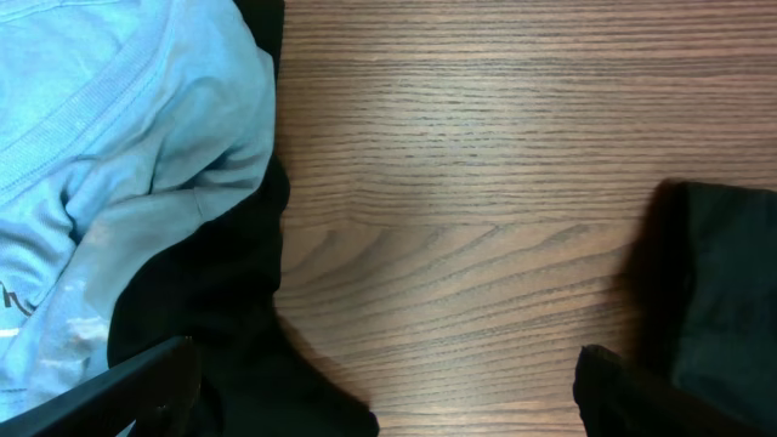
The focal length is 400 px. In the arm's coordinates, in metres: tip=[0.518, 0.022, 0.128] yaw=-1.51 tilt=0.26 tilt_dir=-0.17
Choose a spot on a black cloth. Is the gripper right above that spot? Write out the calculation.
Black cloth: pixel (198, 293)
Going straight down, the gripper lands at: (374, 231)
Gap right in the image ~ -0.089 m
Gap up in the image ~ -0.026 m
Image right, in the arm's axes = (cos(yaw), sin(yaw)) = (cos(-1.51), sin(-1.51)) = (0.061, -0.998)
Image up, in the arm's axes = (-sin(yaw), cos(yaw)) = (0.998, 0.061)
Move = gap right * image right + gap up * image up = -0.089 * (0.061, -0.998) + (-0.026) * (0.998, 0.061) = (-0.031, 0.087) m
New position = tip + move = (0.518, 0.022) + (-0.031, 0.087) = (0.487, 0.109) m
Length of the move = sqrt((-0.031)**2 + 0.087**2) = 0.092 m
Lined up (within 0.02 m)? 0.092 >= 0.02, so no
